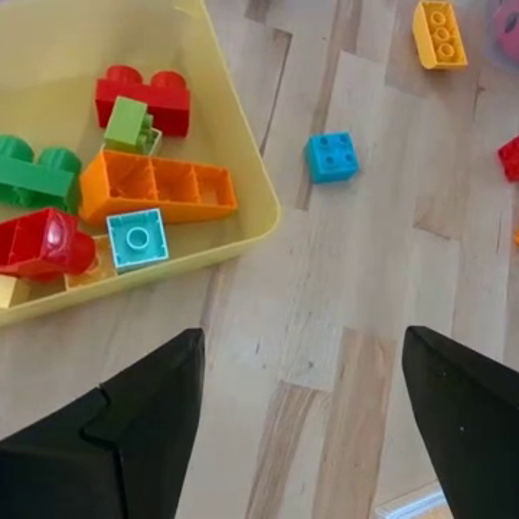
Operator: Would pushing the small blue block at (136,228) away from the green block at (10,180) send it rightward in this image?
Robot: Yes
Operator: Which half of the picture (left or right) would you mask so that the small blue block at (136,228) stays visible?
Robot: Right
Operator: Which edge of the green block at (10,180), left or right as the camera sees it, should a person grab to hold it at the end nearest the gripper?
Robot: Right
